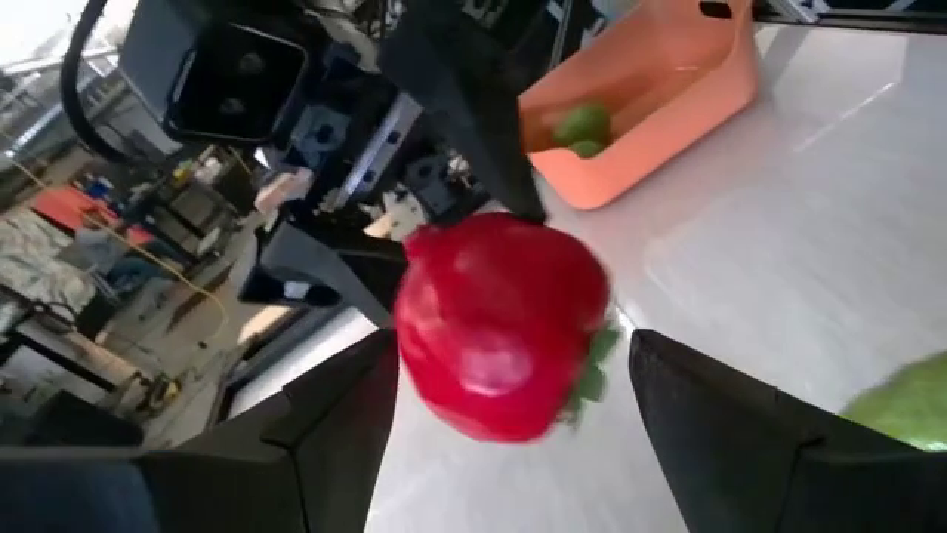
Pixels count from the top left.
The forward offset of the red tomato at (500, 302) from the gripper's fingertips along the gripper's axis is 1.4 centimeters.
